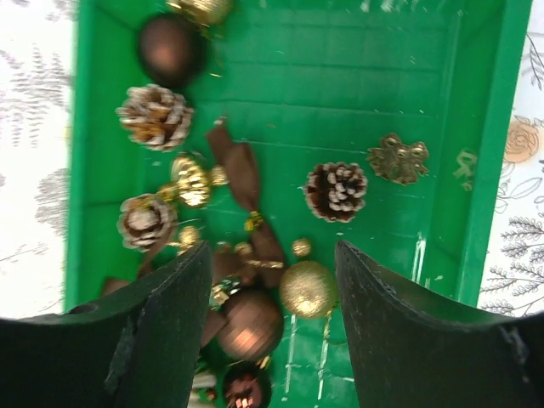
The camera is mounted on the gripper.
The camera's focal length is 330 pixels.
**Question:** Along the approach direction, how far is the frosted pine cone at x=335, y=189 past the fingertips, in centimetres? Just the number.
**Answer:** 5.6

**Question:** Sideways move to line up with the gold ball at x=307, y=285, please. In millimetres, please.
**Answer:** 22 to the right

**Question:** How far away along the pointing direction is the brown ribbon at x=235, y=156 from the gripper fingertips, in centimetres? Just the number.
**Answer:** 9.1

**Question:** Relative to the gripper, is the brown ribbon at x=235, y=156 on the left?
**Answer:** yes

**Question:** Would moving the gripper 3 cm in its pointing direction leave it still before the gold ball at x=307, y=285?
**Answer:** no

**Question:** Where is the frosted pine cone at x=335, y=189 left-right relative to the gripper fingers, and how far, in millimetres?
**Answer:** 38 to the right

